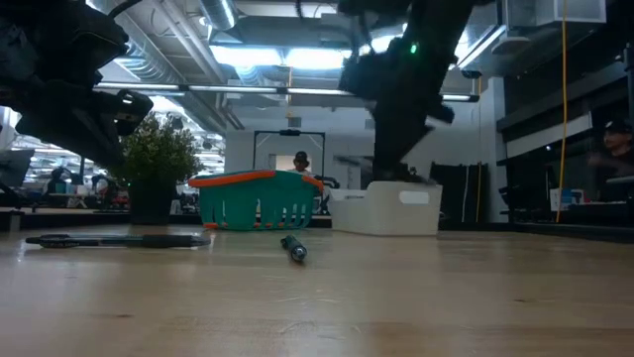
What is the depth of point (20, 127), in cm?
26.9
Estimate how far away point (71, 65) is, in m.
0.30
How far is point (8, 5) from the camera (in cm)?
30.3
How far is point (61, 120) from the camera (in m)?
0.28
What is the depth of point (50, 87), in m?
0.26
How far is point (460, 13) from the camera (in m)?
0.31
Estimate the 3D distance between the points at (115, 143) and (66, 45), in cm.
9.0
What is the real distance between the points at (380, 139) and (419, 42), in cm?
10.3
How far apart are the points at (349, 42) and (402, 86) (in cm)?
11.0
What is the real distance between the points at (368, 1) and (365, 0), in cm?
0.3
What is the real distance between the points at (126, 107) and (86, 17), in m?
0.12
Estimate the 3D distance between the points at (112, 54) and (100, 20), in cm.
3.2
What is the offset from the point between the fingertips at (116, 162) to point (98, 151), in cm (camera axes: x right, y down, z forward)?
-1.1, -0.9, -0.7
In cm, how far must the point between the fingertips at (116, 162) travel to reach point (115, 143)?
1.9
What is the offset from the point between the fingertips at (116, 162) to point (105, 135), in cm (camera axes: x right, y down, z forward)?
-1.4, -2.5, 0.6
